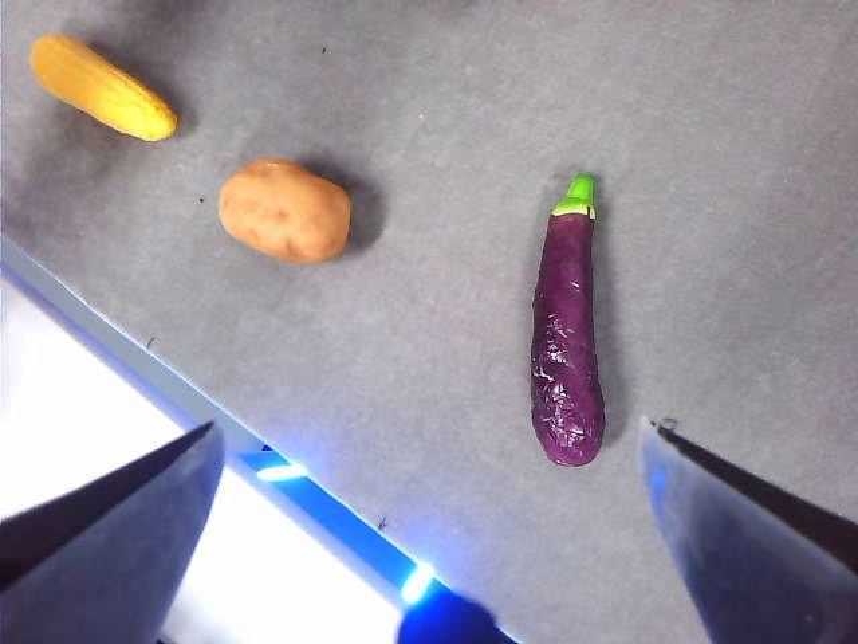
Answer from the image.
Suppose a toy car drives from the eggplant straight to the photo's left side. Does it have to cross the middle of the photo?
yes

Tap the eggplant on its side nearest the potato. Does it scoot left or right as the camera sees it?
right

